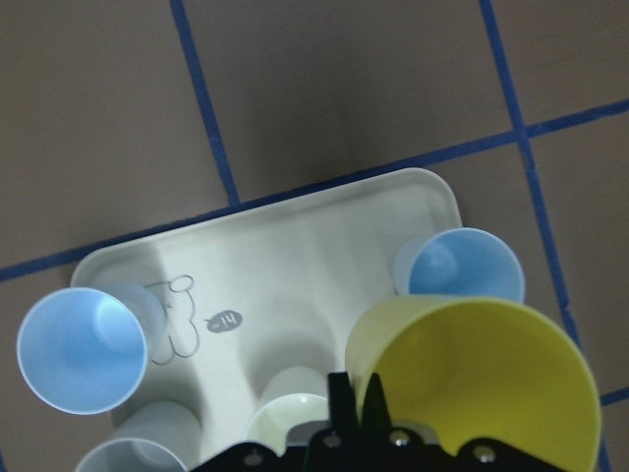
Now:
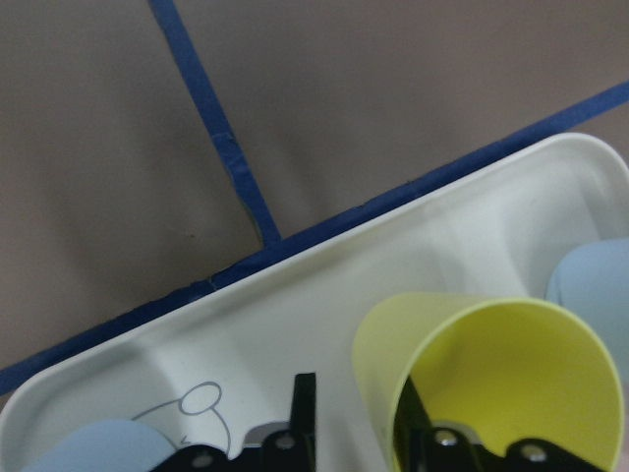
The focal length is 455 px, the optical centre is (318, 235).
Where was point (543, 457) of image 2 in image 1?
on the gripper
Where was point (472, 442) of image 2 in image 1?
on the gripper
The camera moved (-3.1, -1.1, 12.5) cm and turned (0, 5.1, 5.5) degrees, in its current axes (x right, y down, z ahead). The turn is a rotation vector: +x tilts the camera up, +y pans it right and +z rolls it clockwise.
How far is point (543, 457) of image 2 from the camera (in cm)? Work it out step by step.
Match in image 1: it moves with the camera, so can't triangulate
Depth by eye ≈ 10.4 cm
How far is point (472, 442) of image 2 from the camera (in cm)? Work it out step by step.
Match in image 1: it moves with the camera, so can't triangulate
Depth by eye ≈ 11.6 cm
